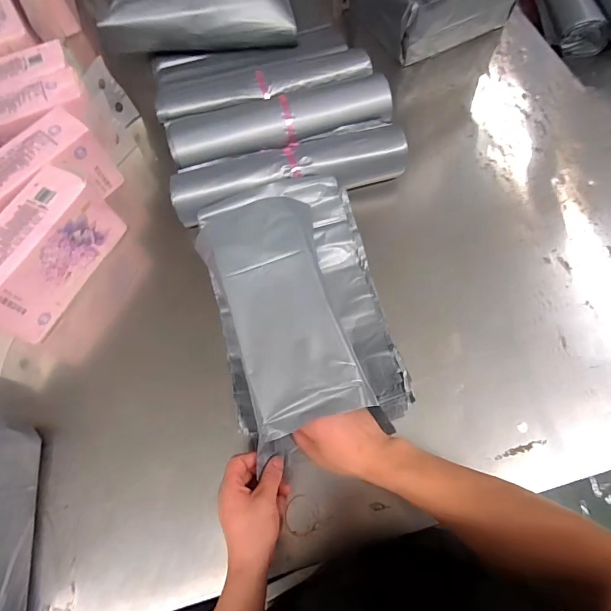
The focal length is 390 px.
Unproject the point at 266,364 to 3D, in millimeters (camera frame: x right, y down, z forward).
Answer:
(-48, 72, 477)

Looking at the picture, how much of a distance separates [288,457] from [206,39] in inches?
34.42

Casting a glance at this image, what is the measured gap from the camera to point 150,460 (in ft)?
1.764

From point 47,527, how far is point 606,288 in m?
0.896

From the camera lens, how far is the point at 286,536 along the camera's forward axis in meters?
0.508

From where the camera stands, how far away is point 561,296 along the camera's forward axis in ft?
2.072

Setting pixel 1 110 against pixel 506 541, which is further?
pixel 1 110

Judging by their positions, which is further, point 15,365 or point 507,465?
point 15,365

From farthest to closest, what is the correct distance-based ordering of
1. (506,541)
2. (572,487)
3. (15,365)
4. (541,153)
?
(572,487) → (541,153) → (15,365) → (506,541)

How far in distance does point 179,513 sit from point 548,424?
52.3cm

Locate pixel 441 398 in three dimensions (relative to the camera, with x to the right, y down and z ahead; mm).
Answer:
(195, 133, 560)

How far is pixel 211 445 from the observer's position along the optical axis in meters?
0.555

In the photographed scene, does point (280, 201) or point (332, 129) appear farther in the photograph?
point (332, 129)

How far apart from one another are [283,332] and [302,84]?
0.526 meters

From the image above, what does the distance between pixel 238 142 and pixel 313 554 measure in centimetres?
65.6

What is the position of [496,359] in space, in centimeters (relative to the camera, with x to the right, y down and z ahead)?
(28.7, 8.1, 58.8)

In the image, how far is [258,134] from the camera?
0.703 metres

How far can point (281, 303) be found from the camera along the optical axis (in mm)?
496

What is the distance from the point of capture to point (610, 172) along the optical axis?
713 millimetres

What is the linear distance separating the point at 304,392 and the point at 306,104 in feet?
1.763

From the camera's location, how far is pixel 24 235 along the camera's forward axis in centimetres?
56.7

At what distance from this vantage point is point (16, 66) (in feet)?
2.414

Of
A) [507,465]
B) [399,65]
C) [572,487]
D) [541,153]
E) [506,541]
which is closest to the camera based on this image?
[506,541]
